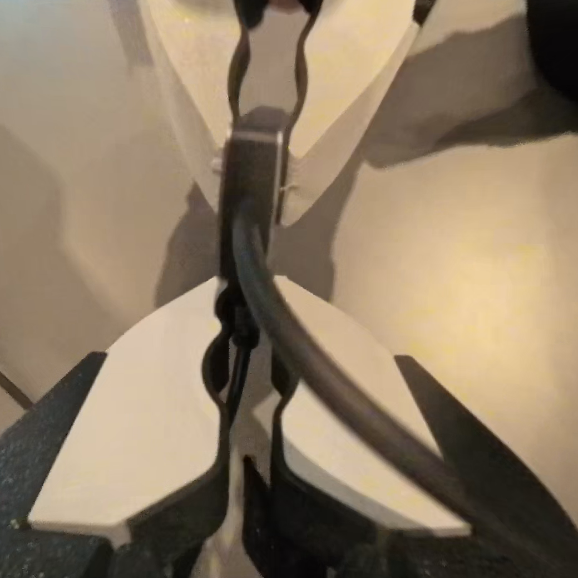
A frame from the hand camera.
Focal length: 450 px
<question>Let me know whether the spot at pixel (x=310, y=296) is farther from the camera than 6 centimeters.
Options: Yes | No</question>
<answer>Yes</answer>
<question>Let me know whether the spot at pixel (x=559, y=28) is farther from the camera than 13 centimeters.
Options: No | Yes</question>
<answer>Yes</answer>
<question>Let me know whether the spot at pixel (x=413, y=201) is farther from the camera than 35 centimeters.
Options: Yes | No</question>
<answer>No</answer>
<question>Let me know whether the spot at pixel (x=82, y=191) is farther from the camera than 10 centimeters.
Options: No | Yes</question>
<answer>Yes</answer>
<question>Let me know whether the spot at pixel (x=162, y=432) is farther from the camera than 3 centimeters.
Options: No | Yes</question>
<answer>Yes</answer>
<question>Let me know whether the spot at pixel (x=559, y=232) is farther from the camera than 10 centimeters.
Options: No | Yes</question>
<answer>Yes</answer>
